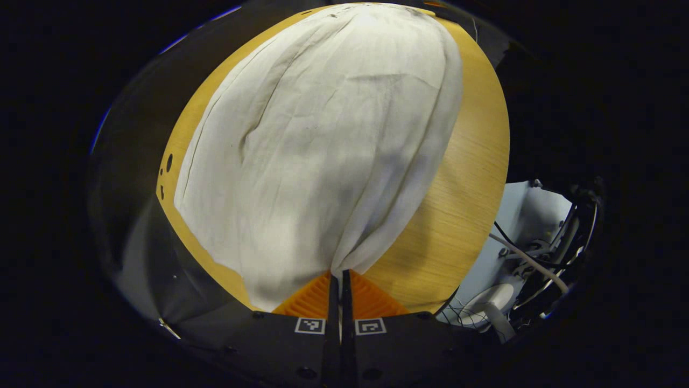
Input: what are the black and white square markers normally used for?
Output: helping a camera track position
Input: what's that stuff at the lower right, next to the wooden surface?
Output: it's a bunch of cables on and around something pale.
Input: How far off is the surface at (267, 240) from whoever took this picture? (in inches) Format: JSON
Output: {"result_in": 6.0}
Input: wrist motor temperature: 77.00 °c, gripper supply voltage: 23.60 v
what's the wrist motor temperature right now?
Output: the wrist motor is at 77.00 °c.
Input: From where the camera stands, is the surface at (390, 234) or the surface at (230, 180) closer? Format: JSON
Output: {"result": "surface at (390, 234)"}
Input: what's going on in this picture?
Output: a gripper with orange parts is at the edge of a light wooden surface with a wrinkled white cloth spread over it, and there are some cables off to the right.
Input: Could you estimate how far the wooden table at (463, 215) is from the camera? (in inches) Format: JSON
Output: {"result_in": 4.5}
